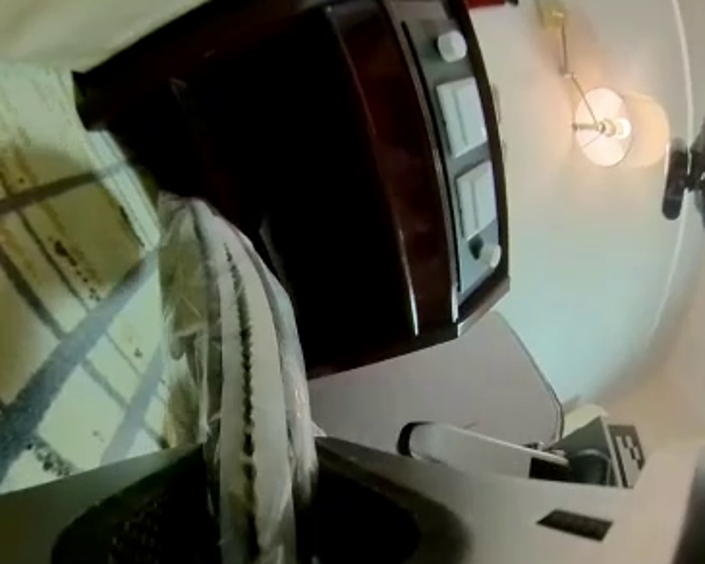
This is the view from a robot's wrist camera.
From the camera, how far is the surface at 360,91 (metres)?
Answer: 0.300
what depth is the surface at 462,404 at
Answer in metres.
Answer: 0.719
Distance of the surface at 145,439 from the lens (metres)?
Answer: 0.203
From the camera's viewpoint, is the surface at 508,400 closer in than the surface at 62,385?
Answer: nope
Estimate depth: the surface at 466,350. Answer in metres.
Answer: 0.892
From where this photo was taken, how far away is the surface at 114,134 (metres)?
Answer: 0.286
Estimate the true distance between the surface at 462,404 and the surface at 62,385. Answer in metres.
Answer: 0.791
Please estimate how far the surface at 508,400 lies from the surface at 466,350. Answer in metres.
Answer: 0.220
